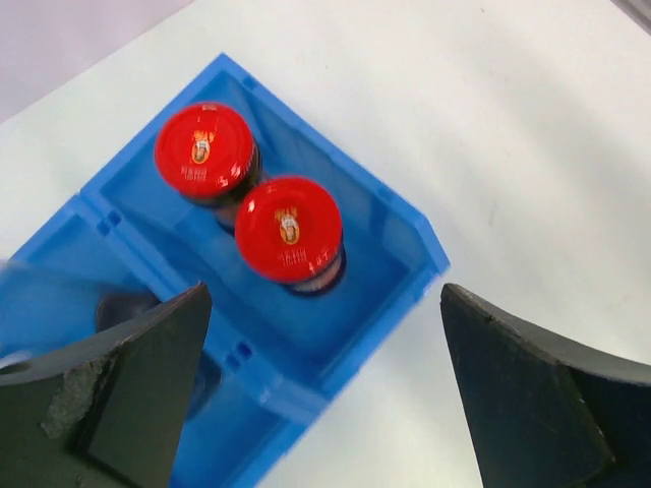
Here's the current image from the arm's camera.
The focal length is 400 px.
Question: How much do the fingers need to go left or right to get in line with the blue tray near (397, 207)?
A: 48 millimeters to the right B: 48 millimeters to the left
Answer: A: 48 millimeters to the right

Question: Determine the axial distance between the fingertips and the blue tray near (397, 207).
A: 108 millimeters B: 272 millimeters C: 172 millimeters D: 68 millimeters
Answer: A: 108 millimeters

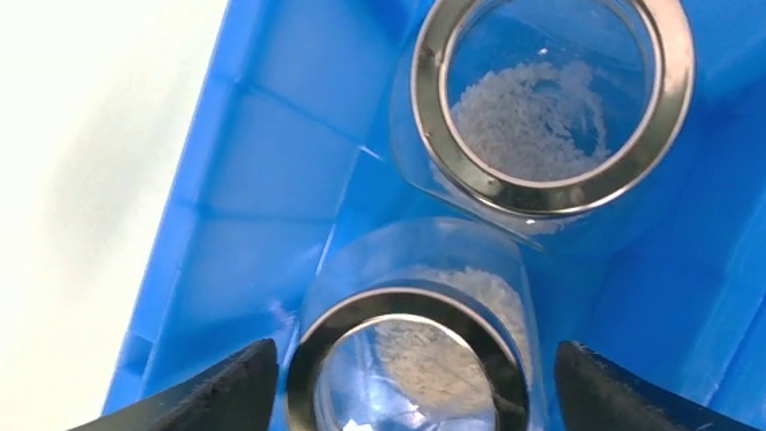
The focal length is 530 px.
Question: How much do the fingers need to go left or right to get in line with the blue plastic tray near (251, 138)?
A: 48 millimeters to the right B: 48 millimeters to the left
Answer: B: 48 millimeters to the left

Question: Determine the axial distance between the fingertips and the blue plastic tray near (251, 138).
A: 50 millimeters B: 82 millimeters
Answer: A: 50 millimeters

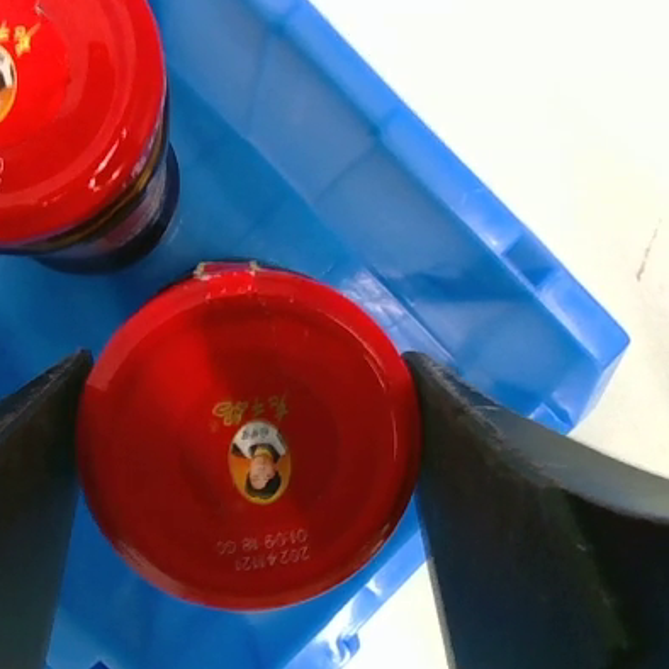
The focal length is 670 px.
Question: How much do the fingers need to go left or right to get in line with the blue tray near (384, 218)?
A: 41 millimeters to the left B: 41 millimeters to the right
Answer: B: 41 millimeters to the right

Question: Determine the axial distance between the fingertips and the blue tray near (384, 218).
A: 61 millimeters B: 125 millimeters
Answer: A: 61 millimeters

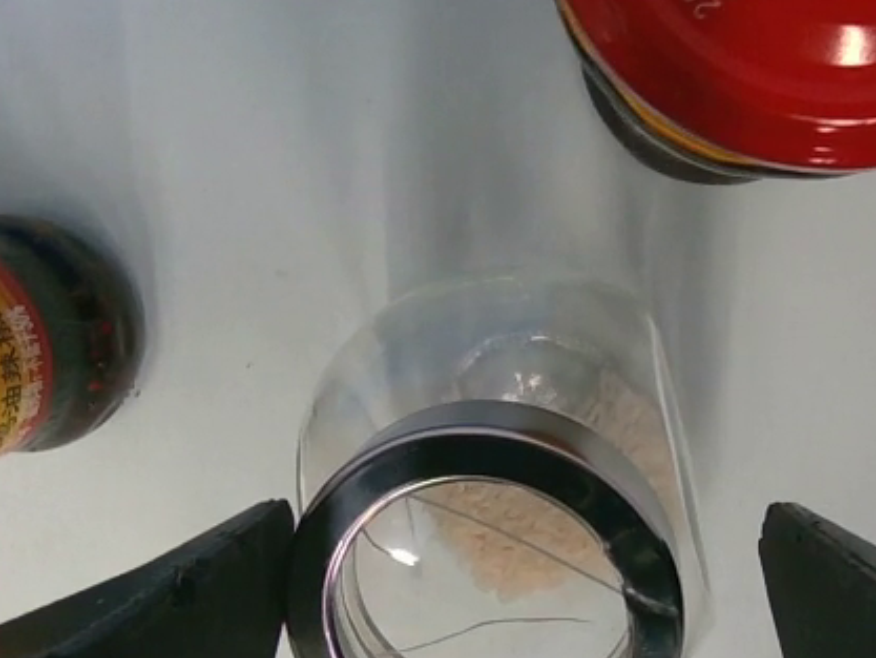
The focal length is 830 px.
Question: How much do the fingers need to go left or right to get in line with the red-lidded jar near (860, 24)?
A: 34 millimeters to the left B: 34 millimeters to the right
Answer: B: 34 millimeters to the right

